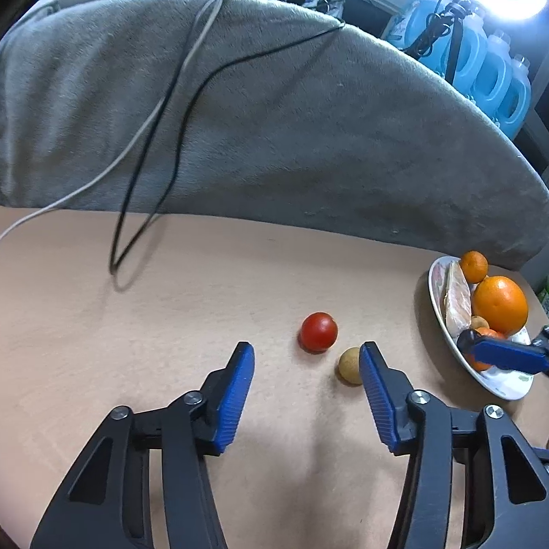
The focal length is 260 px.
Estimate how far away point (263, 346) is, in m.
0.157
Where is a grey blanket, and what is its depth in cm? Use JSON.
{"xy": [334, 132], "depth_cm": 17.6}
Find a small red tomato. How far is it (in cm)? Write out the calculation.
Pixel: (317, 334)
Edge pixels: (312, 351), (325, 313)
Size in the image = √((325 − 312)² + (351 − 313)²) = 40 px
Physical size ≈ 2.5 cm
Depth = focal length × physical size ÷ size in the image = 260 × 2.5 ÷ 40 = 16.2 cm
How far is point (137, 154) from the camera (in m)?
0.153
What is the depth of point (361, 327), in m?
0.195
